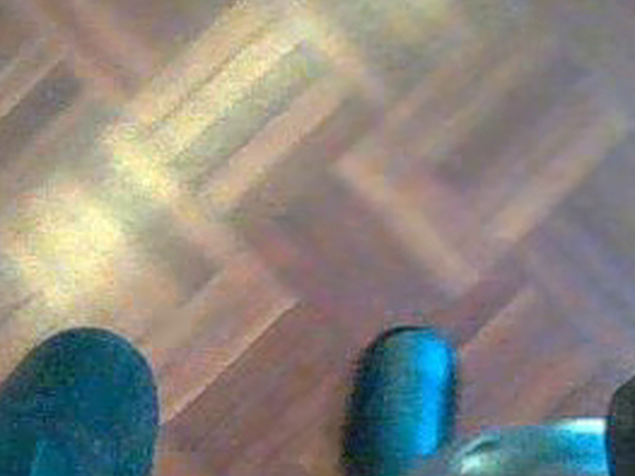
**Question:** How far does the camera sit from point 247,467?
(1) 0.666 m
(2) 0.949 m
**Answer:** 1

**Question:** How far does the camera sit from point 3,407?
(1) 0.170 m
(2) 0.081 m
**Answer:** 2

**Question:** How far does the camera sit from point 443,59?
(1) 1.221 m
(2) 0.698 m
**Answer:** 2

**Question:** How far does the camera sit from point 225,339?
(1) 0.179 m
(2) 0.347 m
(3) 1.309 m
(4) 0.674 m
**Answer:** 4

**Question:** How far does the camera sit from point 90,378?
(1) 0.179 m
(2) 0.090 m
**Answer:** 2

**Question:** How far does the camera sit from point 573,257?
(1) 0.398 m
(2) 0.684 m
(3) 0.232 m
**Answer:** 2

